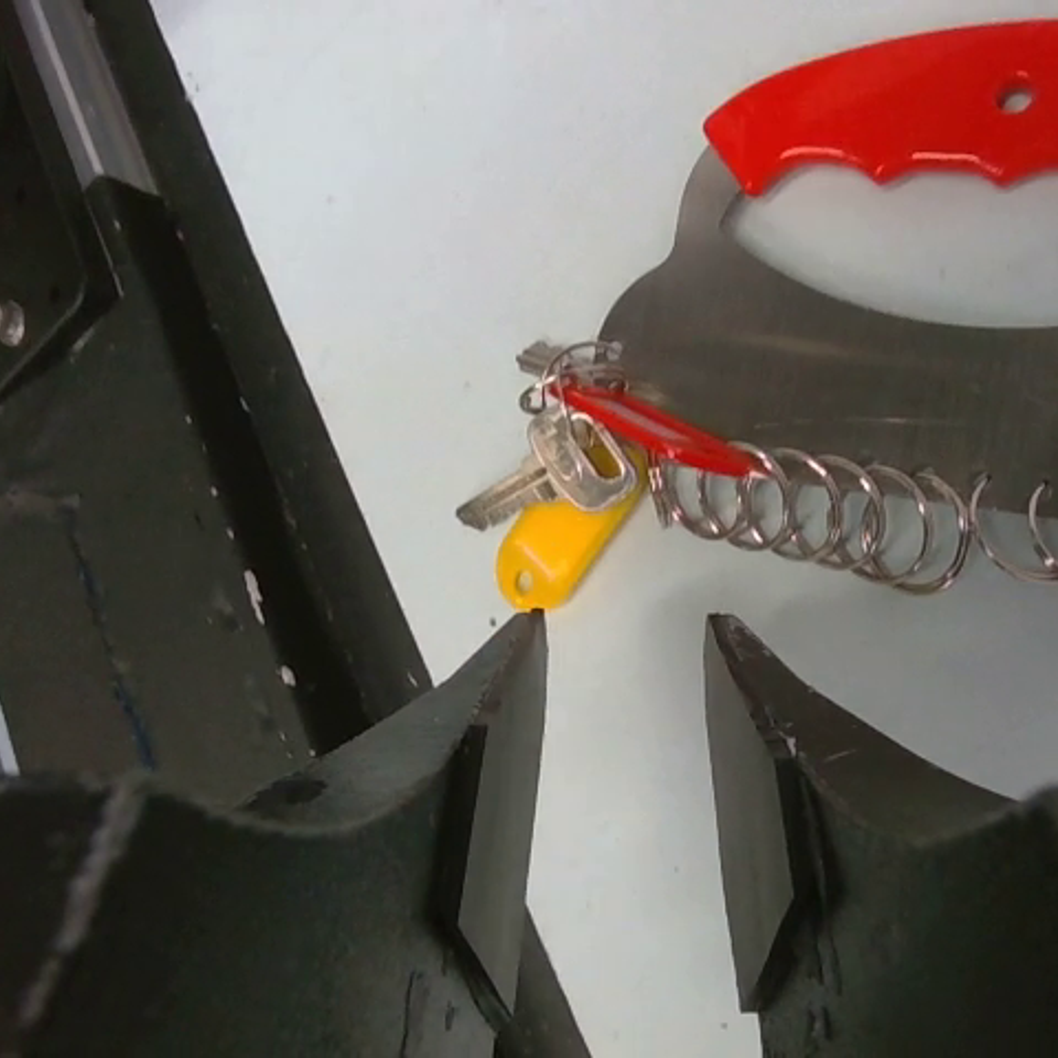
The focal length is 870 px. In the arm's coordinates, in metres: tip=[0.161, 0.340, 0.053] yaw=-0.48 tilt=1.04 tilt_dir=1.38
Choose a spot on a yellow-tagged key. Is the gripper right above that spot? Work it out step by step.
Yellow-tagged key: at (556, 541)
Going straight down, the gripper lands at: (703, 628)
Error right in the picture ≈ -0.030 m
Error up in the picture ≈ 0.019 m
Picture right, in the arm's axes = (cos(yaw), sin(yaw)) = (cos(-0.48), sin(-0.48)) = (0.887, -0.462)
Picture up, in the arm's axes = (-sin(yaw), cos(yaw)) = (0.462, 0.887)
Move = error right · picture right + error up · picture up = -0.030 · (0.887, -0.462) + 0.019 · (0.462, 0.887) = (-0.018, 0.031) m
Target = tip + move = (0.161, 0.340) + (-0.018, 0.031) = (0.143, 0.371) m
Distance to move = √((-0.018)² + 0.031²) = 0.036 m
Lined up (within 0.02 m)? 0.036 ≥ 0.02, so no
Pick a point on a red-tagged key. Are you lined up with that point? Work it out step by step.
Red-tagged key: at (629, 417)
Going straight down, the gripper lands at: (703, 628)
Error right in the picture ≈ -0.006 m
Error up in the picture ≈ 0.041 m
Picture right, in the arm's axes = (cos(yaw), sin(yaw)) = (cos(-0.48), sin(-0.48)) = (0.887, -0.462)
Picture up, in the arm's axes = (-sin(yaw), cos(yaw)) = (0.462, 0.887)
Move = error right · picture right + error up · picture up = -0.006 · (0.887, -0.462) + 0.041 · (0.462, 0.887) = (0.014, 0.039) m
Target = tip + move = (0.161, 0.340) + (0.014, 0.039) = (0.175, 0.379) m
Distance to move = √(0.014² + 0.039²) = 0.041 m
Lined up (within 0.02 m)? 0.041 ≥ 0.02, so no
